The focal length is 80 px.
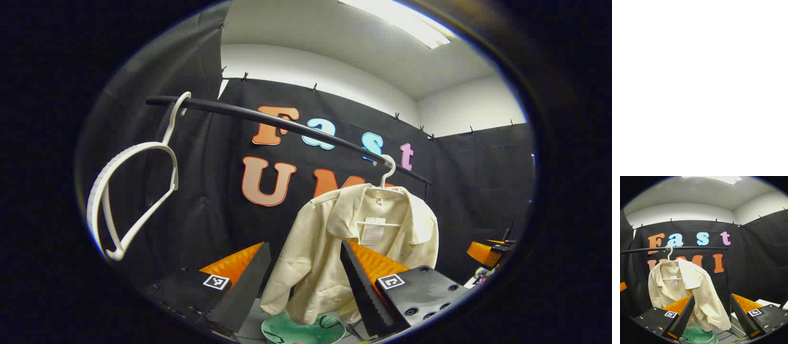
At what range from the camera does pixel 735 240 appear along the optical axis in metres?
1.302

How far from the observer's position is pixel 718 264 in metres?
1.127

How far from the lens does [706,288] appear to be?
311mm

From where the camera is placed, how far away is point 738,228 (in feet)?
4.557

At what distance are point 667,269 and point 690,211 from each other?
166.4cm

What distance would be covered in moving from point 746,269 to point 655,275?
4.864ft

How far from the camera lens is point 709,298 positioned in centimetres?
30.1

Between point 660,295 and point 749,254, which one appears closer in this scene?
point 660,295

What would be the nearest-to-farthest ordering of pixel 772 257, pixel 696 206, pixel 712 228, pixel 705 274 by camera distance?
pixel 705 274 → pixel 772 257 → pixel 712 228 → pixel 696 206

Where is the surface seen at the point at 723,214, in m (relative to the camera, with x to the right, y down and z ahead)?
(0.507, -1.474, 1.665)

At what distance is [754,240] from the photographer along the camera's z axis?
1.144 metres

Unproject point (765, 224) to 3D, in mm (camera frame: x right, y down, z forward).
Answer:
(1092, -750, 844)

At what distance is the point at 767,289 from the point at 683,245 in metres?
1.633

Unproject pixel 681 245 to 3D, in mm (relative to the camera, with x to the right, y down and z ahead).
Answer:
(-335, -245, 1033)

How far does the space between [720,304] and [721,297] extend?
0.951m

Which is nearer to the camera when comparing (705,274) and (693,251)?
(705,274)

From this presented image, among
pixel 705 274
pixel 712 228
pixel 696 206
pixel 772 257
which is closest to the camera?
pixel 705 274

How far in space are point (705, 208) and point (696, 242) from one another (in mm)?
1322

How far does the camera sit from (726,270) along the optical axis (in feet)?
1.927

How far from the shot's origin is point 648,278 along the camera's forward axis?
381 millimetres

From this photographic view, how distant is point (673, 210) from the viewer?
44.71 inches

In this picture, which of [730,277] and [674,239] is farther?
[730,277]

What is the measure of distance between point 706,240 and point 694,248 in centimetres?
72.7
